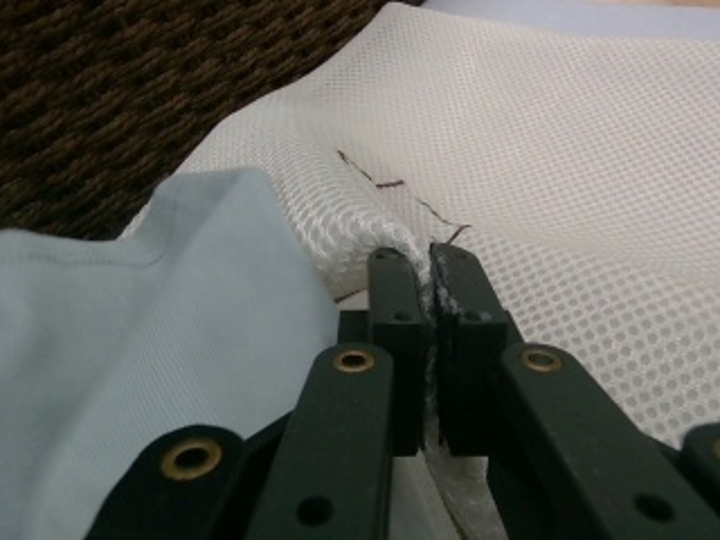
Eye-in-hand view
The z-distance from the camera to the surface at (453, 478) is 9.0cm.
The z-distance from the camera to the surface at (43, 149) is 21.4cm.
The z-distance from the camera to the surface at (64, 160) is 22.1cm.
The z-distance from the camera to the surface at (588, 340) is 12.6cm.
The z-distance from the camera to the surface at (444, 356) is 8.3cm.
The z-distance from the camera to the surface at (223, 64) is 26.0cm.
